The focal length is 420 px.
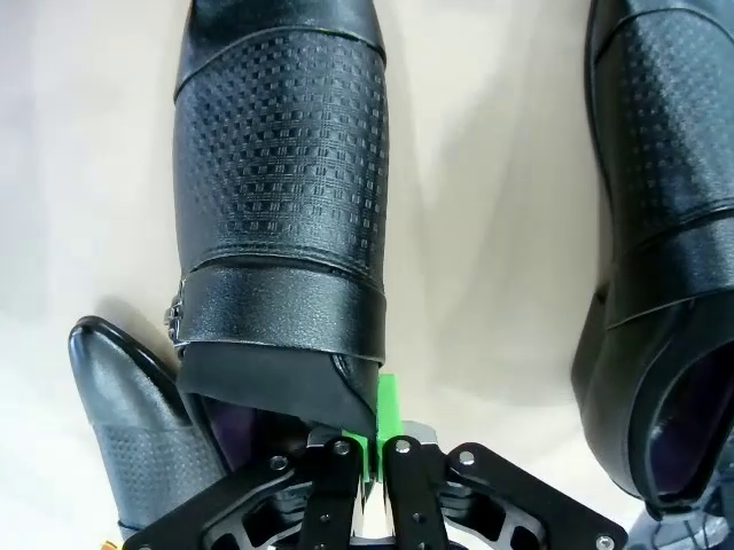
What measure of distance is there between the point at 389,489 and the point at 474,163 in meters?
0.137

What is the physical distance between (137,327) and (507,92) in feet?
0.791

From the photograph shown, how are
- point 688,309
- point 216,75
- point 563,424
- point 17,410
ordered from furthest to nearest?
1. point 17,410
2. point 563,424
3. point 216,75
4. point 688,309

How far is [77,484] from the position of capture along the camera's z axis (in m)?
0.356

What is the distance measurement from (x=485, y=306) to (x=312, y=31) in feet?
0.490

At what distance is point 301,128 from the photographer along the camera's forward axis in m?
0.119

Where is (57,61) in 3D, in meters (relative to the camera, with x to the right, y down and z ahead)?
(-0.167, -0.119, 0.157)

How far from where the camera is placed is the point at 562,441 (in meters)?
0.248

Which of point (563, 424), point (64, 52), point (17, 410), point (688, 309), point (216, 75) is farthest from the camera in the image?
point (17, 410)

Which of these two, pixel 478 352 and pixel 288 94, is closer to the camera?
pixel 288 94

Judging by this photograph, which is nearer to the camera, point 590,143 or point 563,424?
point 590,143

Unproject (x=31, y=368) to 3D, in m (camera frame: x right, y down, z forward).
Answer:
(-0.289, 0.075, 0.269)

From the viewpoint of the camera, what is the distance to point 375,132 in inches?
5.06

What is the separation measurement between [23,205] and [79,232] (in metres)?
0.054

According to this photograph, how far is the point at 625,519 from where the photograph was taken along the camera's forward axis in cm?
29.8

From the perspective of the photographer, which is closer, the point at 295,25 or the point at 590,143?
the point at 295,25

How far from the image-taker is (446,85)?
0.158m

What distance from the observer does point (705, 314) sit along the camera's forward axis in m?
0.098

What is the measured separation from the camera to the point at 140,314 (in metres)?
0.226

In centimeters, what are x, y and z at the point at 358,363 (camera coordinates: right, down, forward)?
(-0.2, 2.2, 10.8)

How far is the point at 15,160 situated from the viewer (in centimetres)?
18.4

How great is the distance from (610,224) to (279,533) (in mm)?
189

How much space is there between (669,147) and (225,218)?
0.145 metres
